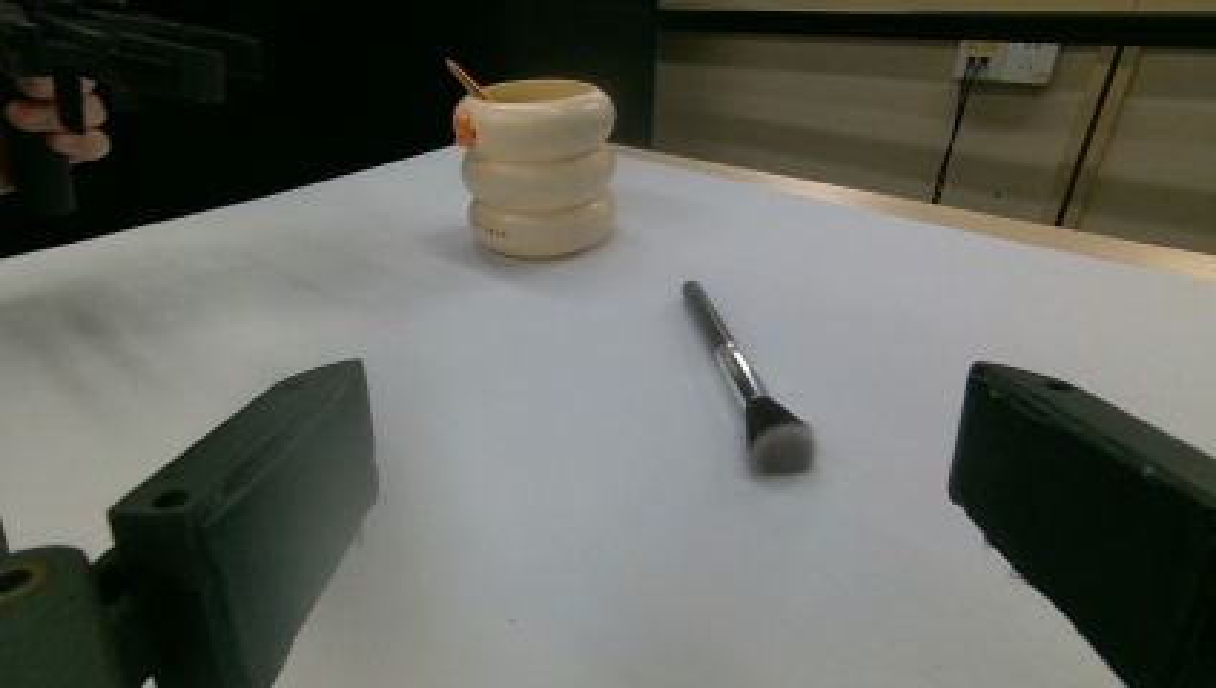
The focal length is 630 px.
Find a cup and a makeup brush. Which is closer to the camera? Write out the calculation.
Cup: at (537, 164), depth ~ 37.9 cm
Makeup brush: at (778, 434), depth ~ 22.9 cm
Depths: 22.9 < 37.9
Closer to the camera: makeup brush
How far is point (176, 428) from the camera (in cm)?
27.6
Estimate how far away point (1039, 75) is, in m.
1.193
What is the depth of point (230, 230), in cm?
49.4
